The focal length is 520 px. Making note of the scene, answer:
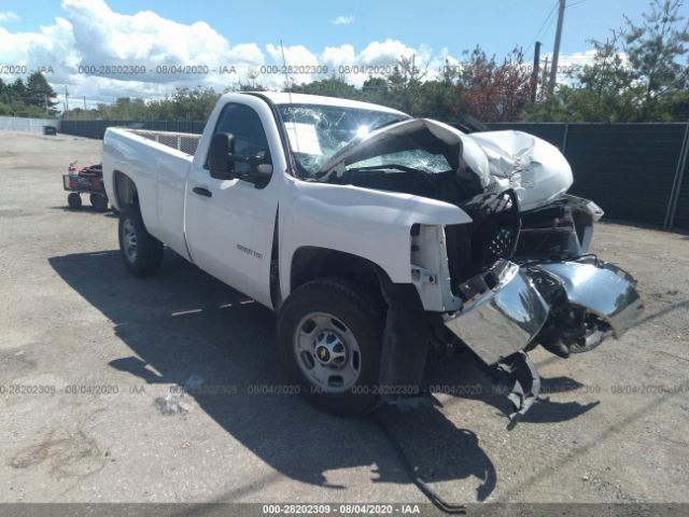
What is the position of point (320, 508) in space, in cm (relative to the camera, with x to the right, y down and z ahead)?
(-13, 131, 272)

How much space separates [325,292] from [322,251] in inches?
13.9

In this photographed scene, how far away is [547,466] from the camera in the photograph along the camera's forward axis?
3121mm

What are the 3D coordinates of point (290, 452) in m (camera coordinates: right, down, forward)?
(-0.33, 1.18, 3.15)

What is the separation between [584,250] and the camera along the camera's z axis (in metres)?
4.38

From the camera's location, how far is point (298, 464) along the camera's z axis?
3.05 m

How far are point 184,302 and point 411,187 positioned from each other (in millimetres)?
2967

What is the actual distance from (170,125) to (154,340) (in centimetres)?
3280

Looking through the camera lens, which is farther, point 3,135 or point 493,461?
point 3,135

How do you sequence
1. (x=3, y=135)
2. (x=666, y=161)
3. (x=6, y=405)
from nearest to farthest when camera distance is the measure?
1. (x=6, y=405)
2. (x=666, y=161)
3. (x=3, y=135)

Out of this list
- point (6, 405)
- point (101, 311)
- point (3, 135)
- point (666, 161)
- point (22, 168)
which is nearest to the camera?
point (6, 405)

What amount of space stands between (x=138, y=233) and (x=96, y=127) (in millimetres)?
65761

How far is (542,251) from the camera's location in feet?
13.4

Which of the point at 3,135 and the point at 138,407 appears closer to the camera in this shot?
the point at 138,407

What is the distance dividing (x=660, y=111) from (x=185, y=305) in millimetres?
15046

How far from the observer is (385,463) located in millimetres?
3084

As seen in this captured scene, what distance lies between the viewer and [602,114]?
15.0 meters

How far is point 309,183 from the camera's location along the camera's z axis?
3.62 meters

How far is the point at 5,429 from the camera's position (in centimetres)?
327

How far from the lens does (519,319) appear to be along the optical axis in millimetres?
2887

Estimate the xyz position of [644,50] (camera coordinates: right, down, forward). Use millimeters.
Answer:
(9489, -6593, 16422)

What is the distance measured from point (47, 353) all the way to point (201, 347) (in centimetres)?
124

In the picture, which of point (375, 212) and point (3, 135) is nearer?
point (375, 212)
